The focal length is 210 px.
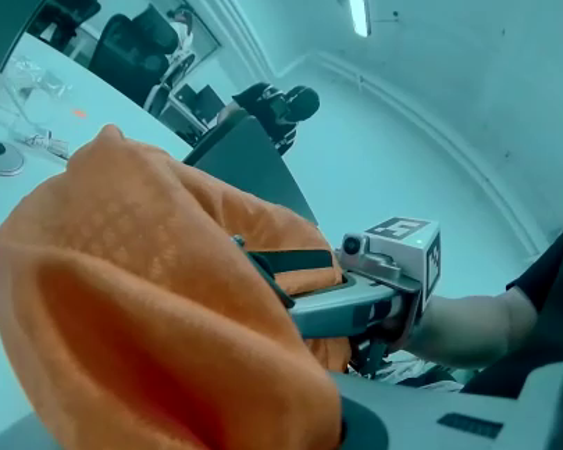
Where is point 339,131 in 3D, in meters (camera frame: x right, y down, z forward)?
(0.735, -1.166, 2.561)

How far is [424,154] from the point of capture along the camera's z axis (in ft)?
7.373

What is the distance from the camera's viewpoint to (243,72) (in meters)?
2.958

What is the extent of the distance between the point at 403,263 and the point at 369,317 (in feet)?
0.210

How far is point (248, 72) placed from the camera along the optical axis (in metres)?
2.984

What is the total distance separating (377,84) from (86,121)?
3027 millimetres

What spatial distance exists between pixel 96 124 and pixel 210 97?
294.5cm

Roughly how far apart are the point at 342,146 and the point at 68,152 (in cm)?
265.6

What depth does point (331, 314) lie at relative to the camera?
130 mm

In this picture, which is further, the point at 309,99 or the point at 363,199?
the point at 363,199

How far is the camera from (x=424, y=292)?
0.566 ft

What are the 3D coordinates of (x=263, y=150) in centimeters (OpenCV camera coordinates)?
(-4.0, -18.0, 50.1)

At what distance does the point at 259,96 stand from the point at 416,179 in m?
1.977

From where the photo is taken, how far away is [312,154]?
8.449 feet

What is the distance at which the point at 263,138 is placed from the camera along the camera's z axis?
1.551 ft

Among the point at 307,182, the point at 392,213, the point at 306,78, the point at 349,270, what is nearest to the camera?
the point at 349,270

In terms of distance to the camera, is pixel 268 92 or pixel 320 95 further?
pixel 320 95

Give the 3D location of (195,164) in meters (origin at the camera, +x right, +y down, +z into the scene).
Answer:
(-0.186, -0.139, 0.438)

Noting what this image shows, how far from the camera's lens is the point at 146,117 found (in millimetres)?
688

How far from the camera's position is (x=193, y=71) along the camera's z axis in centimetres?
259.1

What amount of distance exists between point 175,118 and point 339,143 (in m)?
2.083

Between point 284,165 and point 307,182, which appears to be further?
point 307,182

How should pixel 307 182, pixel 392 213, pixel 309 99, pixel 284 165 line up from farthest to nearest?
1. pixel 307 182
2. pixel 392 213
3. pixel 309 99
4. pixel 284 165
